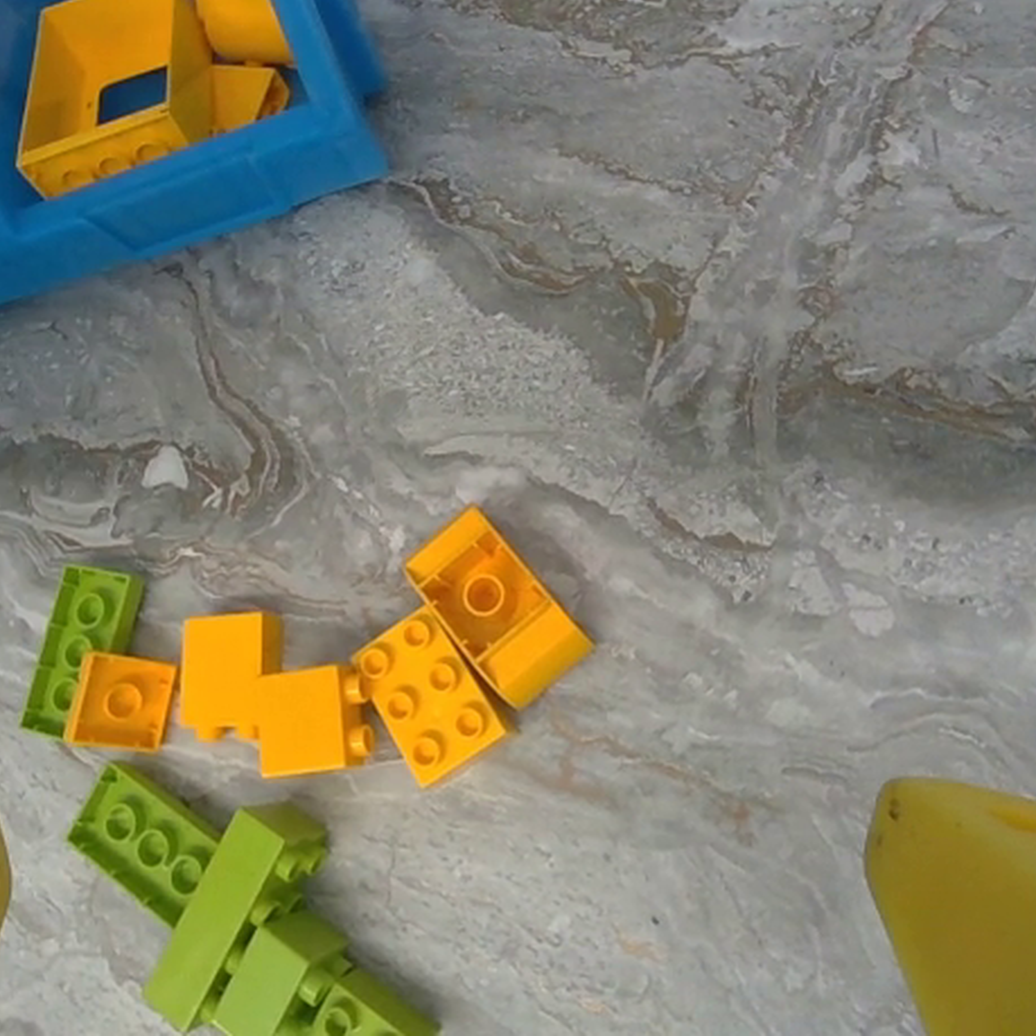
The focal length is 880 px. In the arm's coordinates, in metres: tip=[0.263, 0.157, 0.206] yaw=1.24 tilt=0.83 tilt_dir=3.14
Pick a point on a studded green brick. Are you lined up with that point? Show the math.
Studded green brick: pixel (271, 849)
Going straight down, the gripper lands at: (645, 804)
Error right in the picture: about -0.107 m
Error up in the picture: about -0.011 m
Picture right, in the arm's axes = (cos(yaw), sin(yaw)) = (cos(1.24), sin(1.24)) = (0.325, 0.946)
Picture up, in the arm's axes = (-sin(yaw), cos(yaw)) = (-0.946, 0.325)
Move = error right * picture right + error up * picture up = -0.107 * (0.325, 0.946) + (-0.011) * (-0.946, 0.325) = (-0.024, -0.105) m
Goal = tip + move = (0.263, 0.157) + (-0.024, -0.105) = (0.239, 0.052) m
Distance to move = sqrt((-0.024)^2 + (-0.105)^2) = 0.108 m
Lined up (within 0.02 m)? 0.108 >= 0.02, so no
